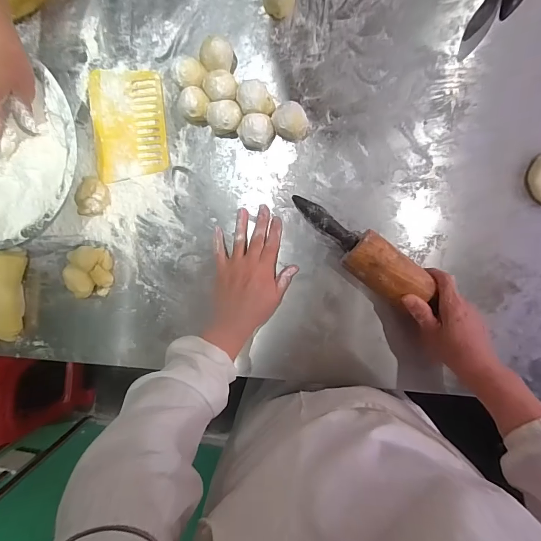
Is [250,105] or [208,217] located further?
[208,217]

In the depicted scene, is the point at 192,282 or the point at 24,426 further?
the point at 24,426

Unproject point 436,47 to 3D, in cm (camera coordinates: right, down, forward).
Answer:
(23.3, -31.5, 50.5)

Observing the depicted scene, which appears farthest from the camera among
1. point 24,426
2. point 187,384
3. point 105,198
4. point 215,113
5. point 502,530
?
point 24,426

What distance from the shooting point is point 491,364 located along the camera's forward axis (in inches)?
16.85

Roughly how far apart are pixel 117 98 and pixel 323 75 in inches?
12.30

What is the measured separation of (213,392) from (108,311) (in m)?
0.268

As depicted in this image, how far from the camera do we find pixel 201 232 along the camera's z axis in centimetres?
55.0

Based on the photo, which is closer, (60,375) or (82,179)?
(82,179)

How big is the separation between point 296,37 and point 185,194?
280mm

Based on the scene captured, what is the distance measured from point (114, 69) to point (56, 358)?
0.481 meters

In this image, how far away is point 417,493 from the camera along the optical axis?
249 mm

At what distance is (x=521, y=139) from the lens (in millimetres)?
512

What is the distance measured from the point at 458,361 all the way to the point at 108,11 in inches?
27.17

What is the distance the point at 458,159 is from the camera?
523 mm

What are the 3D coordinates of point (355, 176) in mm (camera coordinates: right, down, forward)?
(124, -139, 526)

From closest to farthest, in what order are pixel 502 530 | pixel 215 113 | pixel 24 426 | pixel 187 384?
pixel 502 530
pixel 187 384
pixel 215 113
pixel 24 426

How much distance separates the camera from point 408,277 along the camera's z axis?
480 mm

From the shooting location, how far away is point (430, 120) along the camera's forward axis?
1.682ft

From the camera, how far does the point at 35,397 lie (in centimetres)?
115.6

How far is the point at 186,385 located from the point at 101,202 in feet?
1.040

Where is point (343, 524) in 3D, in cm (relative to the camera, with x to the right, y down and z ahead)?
(4.6, 16.2, 23.1)

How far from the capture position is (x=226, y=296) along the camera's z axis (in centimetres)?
49.4
